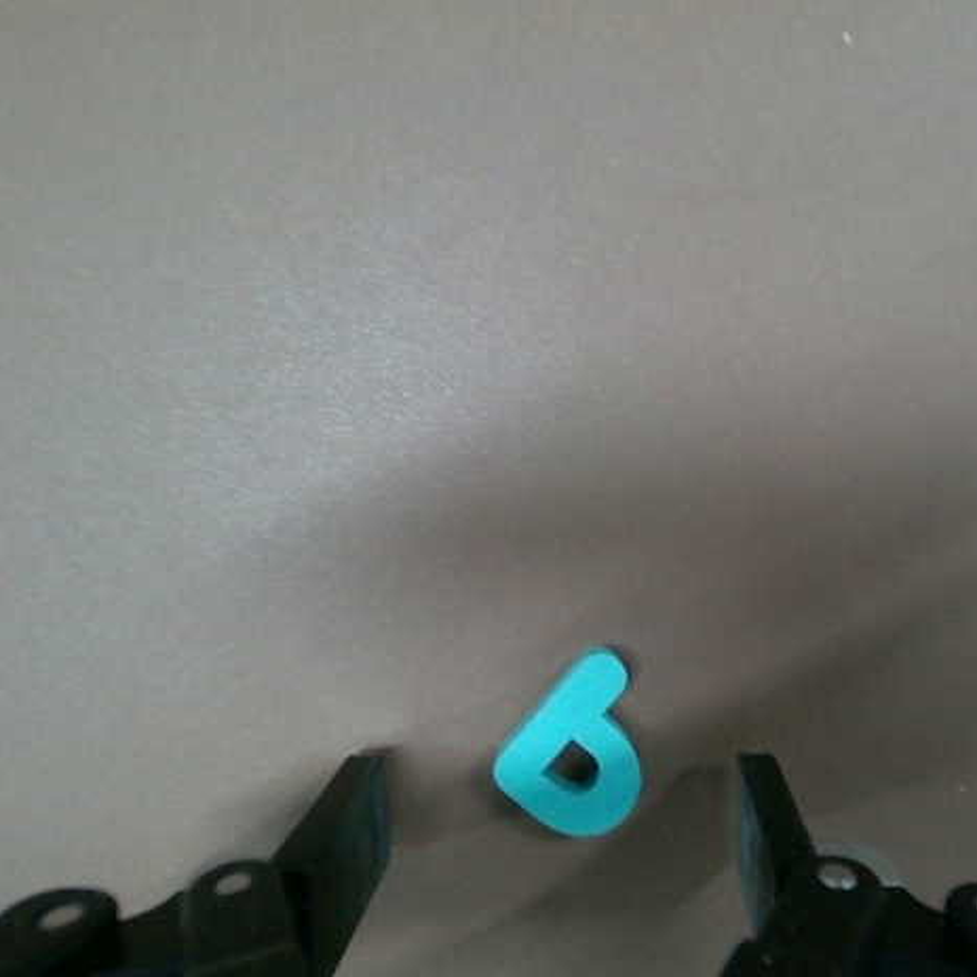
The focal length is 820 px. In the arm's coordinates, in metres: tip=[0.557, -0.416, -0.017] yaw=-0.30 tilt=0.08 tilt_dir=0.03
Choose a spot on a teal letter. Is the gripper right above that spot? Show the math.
Teal letter: pixel (570, 748)
Where the gripper would land: (560, 789)
Error right in the image ~ 0.002 m
Error up in the image ~ 0.011 m
Image right, in the arm's axes = (cos(yaw), sin(yaw)) = (cos(-0.30), sin(-0.30)) = (0.955, -0.296)
Image up, in the arm's axes = (-sin(yaw), cos(yaw)) = (0.296, 0.955)
Move = error right * image right + error up * image up = 0.002 * (0.955, -0.296) + 0.011 * (0.296, 0.955) = (0.005, 0.010) m
Target = tip + move = (0.557, -0.416) + (0.005, 0.010) = (0.562, -0.406) m
Length of the move = sqrt(0.005**2 + 0.010**2) = 0.011 m
Lined up (within 0.02 m)? 0.011 < 0.02, so yes
